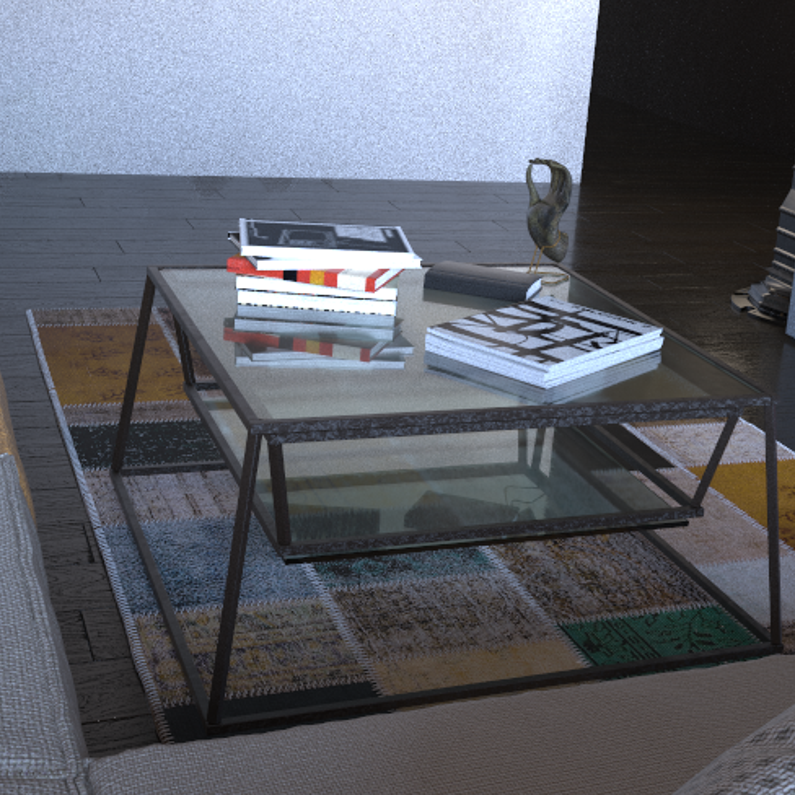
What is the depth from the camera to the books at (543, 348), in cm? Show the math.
Edge pixels: (425, 347), (662, 329)
True size across the line of sight ≈ 35.6 cm
Apparent size = sqrt((662 - 425)^2 + (347 - 329)^2) = 238 px
Focal length ≈ 1440 px
Depth = focal length * true size / apparent size = 1440 * 35.6 / 238 = 215.4 cm
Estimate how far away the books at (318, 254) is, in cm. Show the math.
Edge pixels: (239, 247), (413, 249)
True size across the line of sight ≈ 28.0 cm
Apparent size = sqrt((413 - 239)^2 + (249 - 247)^2) = 174 px
Depth = focal length * true size / apparent size = 1440 * 28.0 / 174 = 231.7 cm
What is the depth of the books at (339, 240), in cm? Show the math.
Edge pixels: (239, 239), (407, 240)
True size across the line of sight ≈ 27.1 cm
Apparent size = sqrt((407 - 239)^2 + (240 - 239)^2) = 168 px
Depth = focal length * true size / apparent size = 1440 * 27.1 / 168 = 232.3 cm
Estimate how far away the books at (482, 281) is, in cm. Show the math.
Edge pixels: (425, 273), (540, 289)
True size across the line of sight ≈ 20.0 cm
Apparent size = sqrt((540 - 425)^2 + (289 - 273)^2) = 116 px
Depth = focal length * true size / apparent size = 1440 * 20.0 / 116 = 248.3 cm
